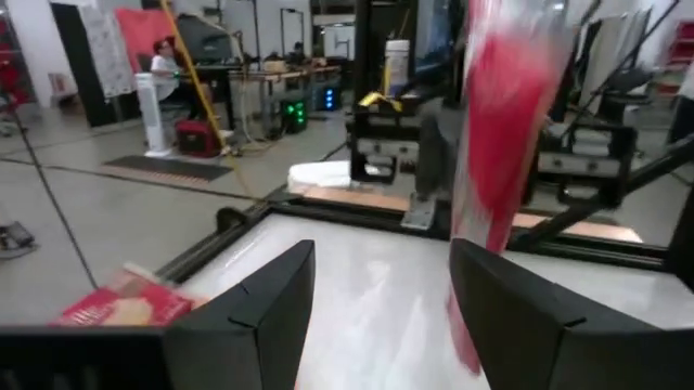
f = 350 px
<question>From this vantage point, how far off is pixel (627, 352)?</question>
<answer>~4.5 centimeters</answer>
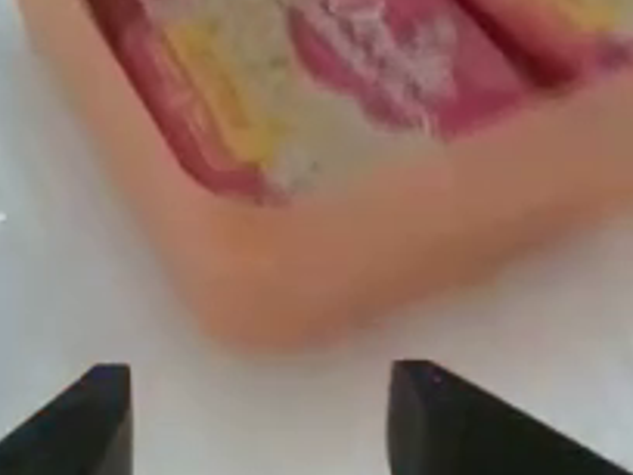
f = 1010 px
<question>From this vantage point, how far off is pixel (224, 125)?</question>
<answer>~27.9 centimeters</answer>
